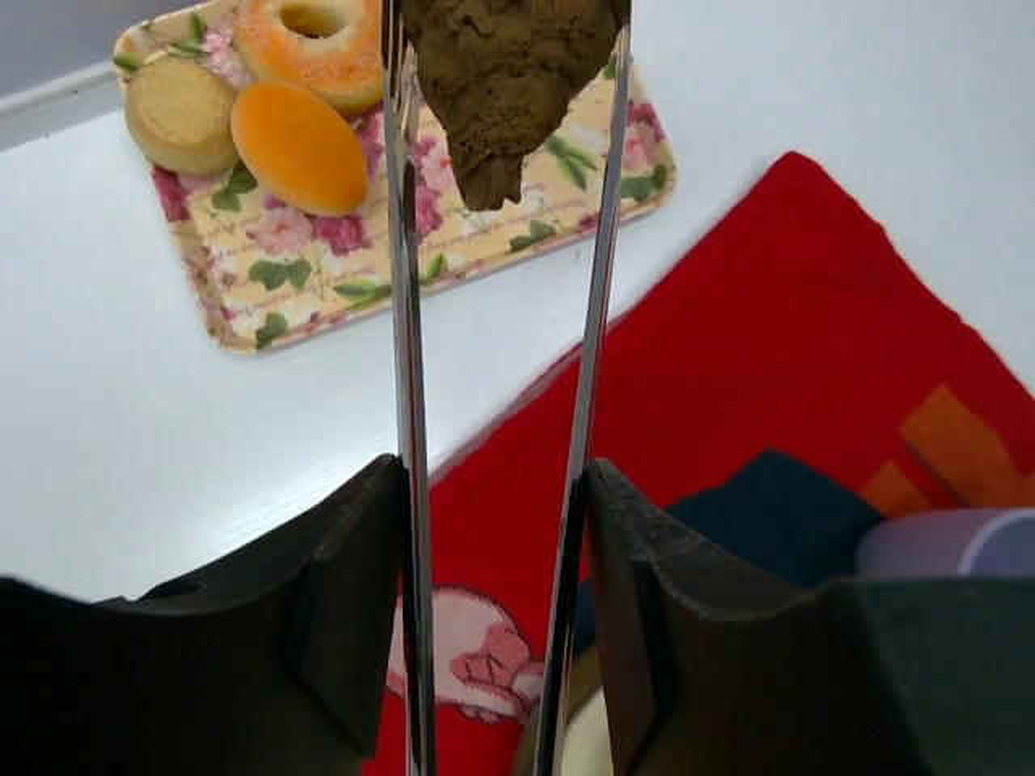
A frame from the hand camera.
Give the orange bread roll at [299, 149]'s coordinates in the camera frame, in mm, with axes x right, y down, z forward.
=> (-119, -133, 338)
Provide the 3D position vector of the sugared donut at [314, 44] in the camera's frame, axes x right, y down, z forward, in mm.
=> (-117, -198, 352)
